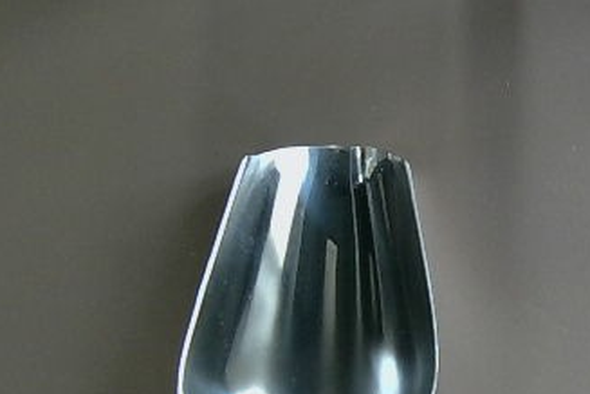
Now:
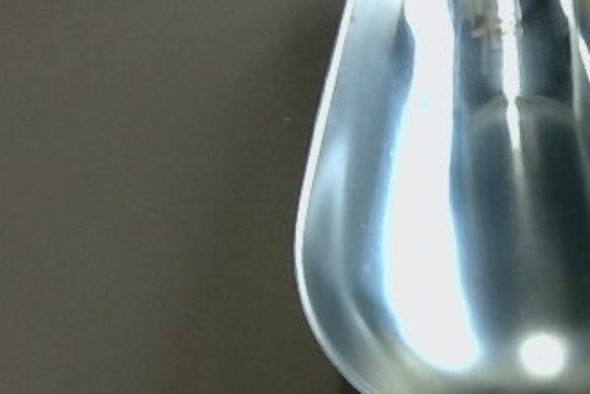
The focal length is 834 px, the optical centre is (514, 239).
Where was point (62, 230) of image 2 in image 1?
[50, 310]
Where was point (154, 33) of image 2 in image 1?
[113, 183]
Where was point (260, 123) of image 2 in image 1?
[177, 254]
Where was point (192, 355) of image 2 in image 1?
out of view
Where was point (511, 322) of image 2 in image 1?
out of view
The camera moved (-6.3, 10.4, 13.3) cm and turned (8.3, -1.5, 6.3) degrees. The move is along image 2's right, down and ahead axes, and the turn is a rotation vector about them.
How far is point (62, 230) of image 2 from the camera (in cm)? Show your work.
Same point in image 1: (50, 310)
Lens distortion: small
Without the rotation = (50, 310) rotated by (-8.3, 1.5, -6.3) degrees = (83, 483)
Shift in y = 483 - 230 = 253 px
Pixels from centre = 483 - 239 = 244 px
Depth = (focal length * move down - pixels from centre * move ahead) / shift = (834 * 10.4 - 244 * 13.3) / 253 = (8673.6 - 3245.2) / 253 = 5428.4 / 253 = 21.5 cm
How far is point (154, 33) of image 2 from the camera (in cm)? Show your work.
Same point in image 1: (113, 183)
Lens distortion: small
Without the rotation = (113, 183) rotated by (-8.3, 1.5, -6.3) degrees = (141, 347)
Shift in y = 347 - 33 = 314 px
Pixels from centre = 347 - 239 = 108 px
Depth = (focal length * move down - pixels from centre * move ahead) / shift = (834 * 10.4 - 108 * 13.3) / 314 = (8673.6 - 1436.4) / 314 = 7237.2 / 314 = 23.0 cm
